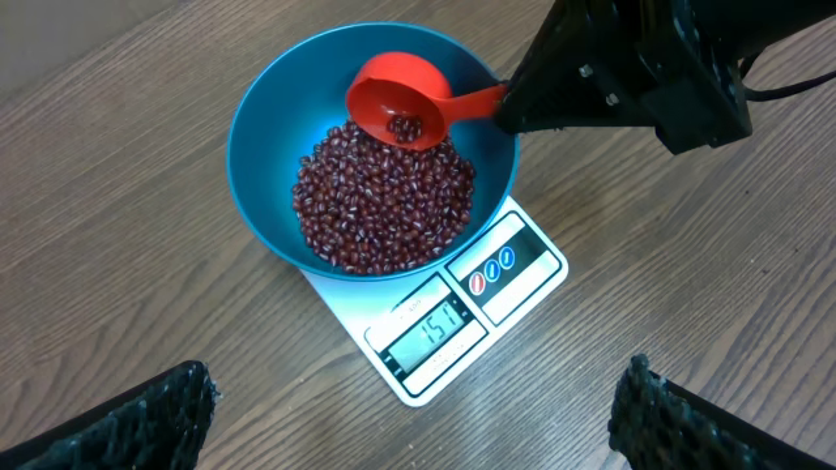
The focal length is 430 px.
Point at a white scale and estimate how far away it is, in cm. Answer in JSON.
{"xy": [425, 319], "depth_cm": 29.3}
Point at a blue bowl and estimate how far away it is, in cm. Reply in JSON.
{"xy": [291, 106], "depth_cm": 28.0}
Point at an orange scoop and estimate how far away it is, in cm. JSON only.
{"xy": [399, 86], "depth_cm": 24.1}
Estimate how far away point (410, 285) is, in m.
0.299
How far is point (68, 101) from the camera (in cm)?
38.2
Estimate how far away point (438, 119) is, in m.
0.250
